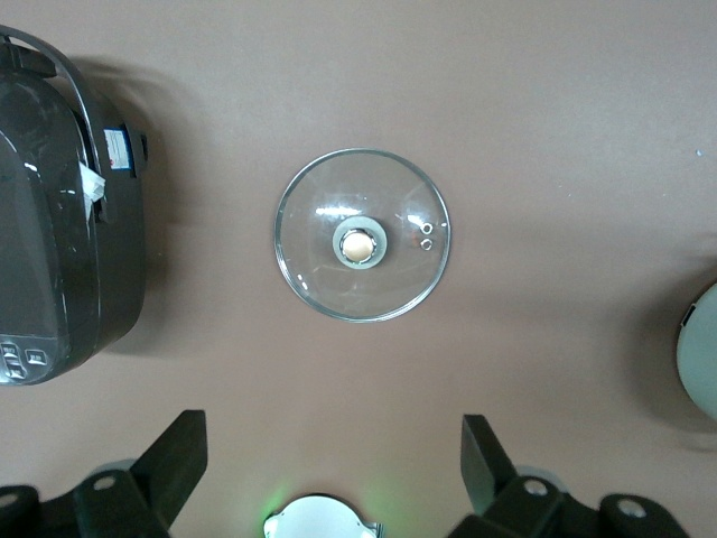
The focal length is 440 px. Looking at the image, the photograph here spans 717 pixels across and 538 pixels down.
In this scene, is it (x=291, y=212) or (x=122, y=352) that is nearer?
(x=291, y=212)

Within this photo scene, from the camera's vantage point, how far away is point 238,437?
27.51 inches

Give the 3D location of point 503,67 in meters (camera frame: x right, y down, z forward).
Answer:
(0.174, -0.253, 0.530)

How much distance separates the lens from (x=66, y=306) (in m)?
0.45

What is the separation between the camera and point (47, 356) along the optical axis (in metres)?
0.46

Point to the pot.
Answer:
(702, 363)

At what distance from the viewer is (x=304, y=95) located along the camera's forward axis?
555 mm

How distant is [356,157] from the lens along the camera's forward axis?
570mm

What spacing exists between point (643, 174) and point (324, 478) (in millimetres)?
643

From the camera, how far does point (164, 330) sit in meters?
0.66

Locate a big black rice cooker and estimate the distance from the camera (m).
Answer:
(56, 248), 0.430 m

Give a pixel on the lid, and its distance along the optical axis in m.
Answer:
(361,234), 0.535 m

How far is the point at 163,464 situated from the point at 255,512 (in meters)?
0.72

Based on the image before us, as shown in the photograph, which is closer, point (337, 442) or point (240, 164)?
point (240, 164)

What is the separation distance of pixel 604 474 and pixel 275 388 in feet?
1.72

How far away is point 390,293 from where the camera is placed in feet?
2.01

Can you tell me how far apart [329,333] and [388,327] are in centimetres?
8.6

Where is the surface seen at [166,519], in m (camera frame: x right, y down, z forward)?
(-0.057, 0.072, 0.126)

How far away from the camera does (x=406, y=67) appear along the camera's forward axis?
21.18 inches

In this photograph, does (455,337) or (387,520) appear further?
(387,520)
